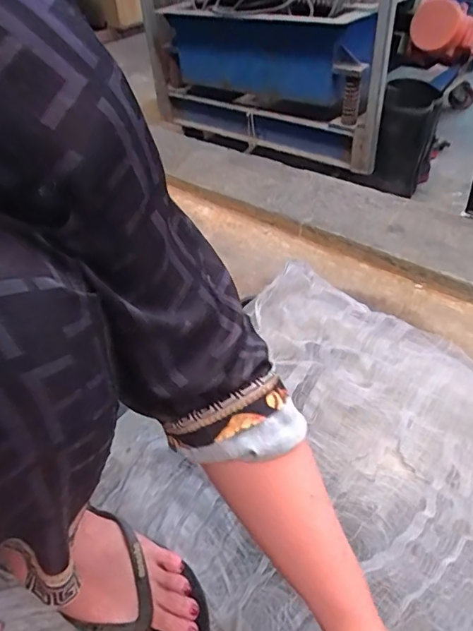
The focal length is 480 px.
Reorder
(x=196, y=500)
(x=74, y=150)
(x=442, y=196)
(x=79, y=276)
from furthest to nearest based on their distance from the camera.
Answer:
(x=442, y=196) > (x=196, y=500) > (x=79, y=276) > (x=74, y=150)

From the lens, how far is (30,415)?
0.186 m

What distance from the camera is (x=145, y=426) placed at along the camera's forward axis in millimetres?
579

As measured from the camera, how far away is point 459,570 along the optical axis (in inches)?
17.46

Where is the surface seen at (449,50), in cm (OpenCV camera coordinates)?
(60.8, -75.7, 138.4)

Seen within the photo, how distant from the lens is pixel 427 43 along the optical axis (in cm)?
136.8

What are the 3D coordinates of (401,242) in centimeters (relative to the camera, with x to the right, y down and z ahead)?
(34.8, -15.4, 102.3)

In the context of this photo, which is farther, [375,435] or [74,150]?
[375,435]

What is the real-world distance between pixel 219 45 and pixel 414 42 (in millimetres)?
565

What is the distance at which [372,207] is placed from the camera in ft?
3.605

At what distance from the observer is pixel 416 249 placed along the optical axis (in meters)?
0.972

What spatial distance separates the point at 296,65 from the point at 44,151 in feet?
4.435

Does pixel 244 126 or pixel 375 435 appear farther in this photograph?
pixel 244 126

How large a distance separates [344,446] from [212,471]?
8.92 inches

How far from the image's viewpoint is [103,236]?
20.6cm

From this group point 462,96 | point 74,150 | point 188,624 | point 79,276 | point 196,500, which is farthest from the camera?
point 462,96

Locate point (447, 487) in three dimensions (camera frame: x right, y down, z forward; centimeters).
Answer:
(21.6, 17.6, 49.7)

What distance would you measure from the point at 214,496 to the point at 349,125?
1.143 m

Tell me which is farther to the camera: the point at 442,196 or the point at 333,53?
the point at 442,196

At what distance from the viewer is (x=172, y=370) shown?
27.9 centimetres

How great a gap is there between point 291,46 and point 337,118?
0.231 meters

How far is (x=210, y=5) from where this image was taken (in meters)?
1.429

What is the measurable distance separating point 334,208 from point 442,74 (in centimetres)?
80.3
